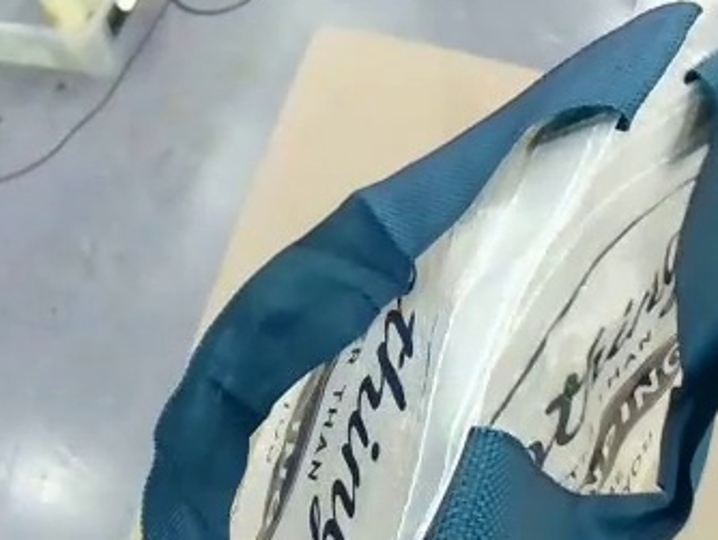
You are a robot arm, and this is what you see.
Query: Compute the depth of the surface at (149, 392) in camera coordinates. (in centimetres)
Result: 134.3
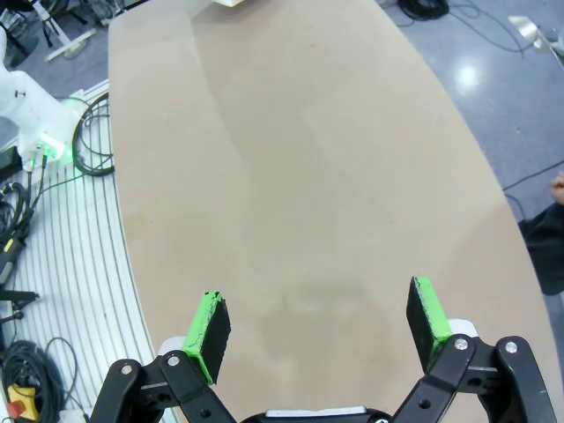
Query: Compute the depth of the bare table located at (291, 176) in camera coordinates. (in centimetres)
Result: 45.2
